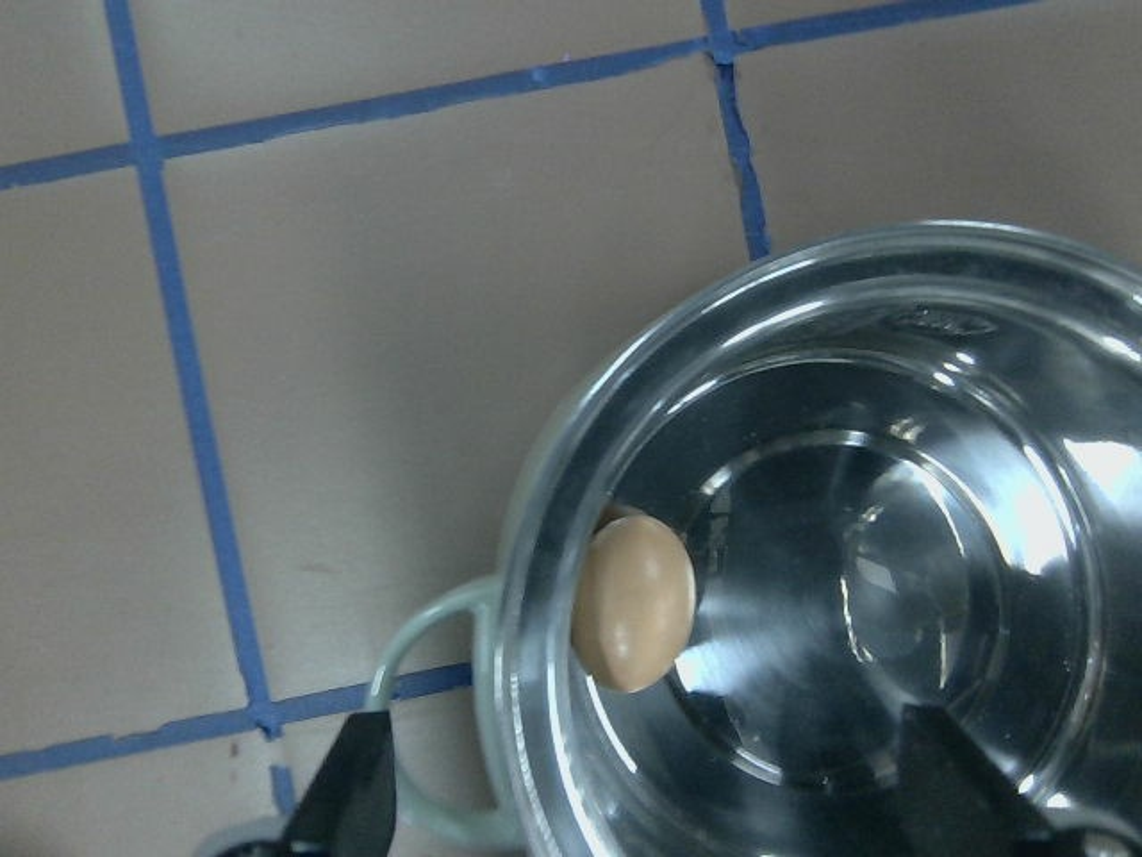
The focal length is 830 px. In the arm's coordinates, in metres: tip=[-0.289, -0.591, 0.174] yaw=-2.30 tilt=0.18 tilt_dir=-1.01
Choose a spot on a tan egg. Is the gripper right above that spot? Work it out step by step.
Tan egg: at (632, 620)
Going straight down, the gripper lands at: (600, 629)
Offset right in the image ≈ 0.011 m
Offset up in the image ≈ 0.003 m
Image right, in the arm's axes = (cos(yaw), sin(yaw)) = (cos(-2.30), sin(-2.30)) = (-0.666, -0.746)
Image up, in the arm's axes = (-sin(yaw), cos(yaw)) = (0.746, -0.666)
Move = offset right × image right + offset up × image up = 0.011 × (-0.666, -0.746) + 0.003 × (0.746, -0.666) = (-0.005, -0.010) m
Target = tip + move = (-0.289, -0.591) + (-0.005, -0.010) = (-0.294, -0.601) m
Length of the move = √((-0.005)² + (-0.010)²) = 0.011 m
Lined up (within 0.02 m)? 0.011 < 0.02, so yes
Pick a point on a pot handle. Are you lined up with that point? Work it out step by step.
Pot handle: at (477, 829)
Going straight down, the gripper lands at: (600, 629)
Offset right in the image ≈ -0.038 m
Offset up in the image ≈ -0.046 m
Image right, in the arm's axes = (cos(yaw), sin(yaw)) = (cos(-2.30), sin(-2.30)) = (-0.666, -0.746)
Image up, in the arm's axes = (-sin(yaw), cos(yaw)) = (0.746, -0.666)
Move = offset right × image right + offset up × image up = -0.038 × (-0.666, -0.746) + (-0.046) × (0.746, -0.666) = (-0.009, 0.059) m
Target = tip + move = (-0.289, -0.591) + (-0.009, 0.059) = (-0.298, -0.532) m
Length of the move = √((-0.009)² + 0.059²) = 0.060 m
Lined up (within 0.02 m)? 0.060 ≥ 0.02, so no
